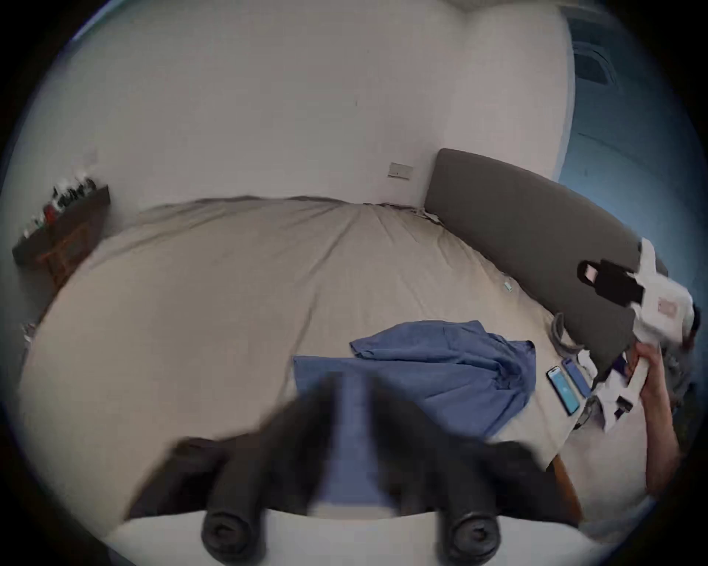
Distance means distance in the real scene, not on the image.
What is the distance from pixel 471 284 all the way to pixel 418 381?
52.6 centimetres

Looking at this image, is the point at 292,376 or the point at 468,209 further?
the point at 468,209

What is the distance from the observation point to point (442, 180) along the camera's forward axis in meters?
1.206

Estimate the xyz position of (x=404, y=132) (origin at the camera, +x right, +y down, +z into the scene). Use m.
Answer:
(0.321, -0.965, 1.088)

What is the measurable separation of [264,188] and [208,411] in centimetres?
116.8

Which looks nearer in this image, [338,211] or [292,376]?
[292,376]

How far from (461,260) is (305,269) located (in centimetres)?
67.4

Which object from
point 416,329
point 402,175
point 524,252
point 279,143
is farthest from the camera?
point 402,175

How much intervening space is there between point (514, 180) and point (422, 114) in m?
0.752

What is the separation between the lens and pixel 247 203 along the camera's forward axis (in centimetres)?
100.2

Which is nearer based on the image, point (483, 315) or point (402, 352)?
point (402, 352)

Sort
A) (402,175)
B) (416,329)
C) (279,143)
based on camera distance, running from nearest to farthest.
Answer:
(416,329) → (279,143) → (402,175)

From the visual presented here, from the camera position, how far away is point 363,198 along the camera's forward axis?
1310 mm

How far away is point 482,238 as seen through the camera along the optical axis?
3.207ft

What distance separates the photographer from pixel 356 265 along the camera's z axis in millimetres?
658

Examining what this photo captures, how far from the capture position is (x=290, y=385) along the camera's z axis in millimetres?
315

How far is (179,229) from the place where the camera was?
66.8cm

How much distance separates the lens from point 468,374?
13.02 inches

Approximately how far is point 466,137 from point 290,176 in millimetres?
1135

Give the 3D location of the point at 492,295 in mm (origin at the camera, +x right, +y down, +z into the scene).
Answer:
(511, 43, 668)

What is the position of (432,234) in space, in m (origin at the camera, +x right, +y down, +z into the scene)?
(0.418, -0.263, 1.052)

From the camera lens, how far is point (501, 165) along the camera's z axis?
2.552ft

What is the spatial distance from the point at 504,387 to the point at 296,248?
695 millimetres
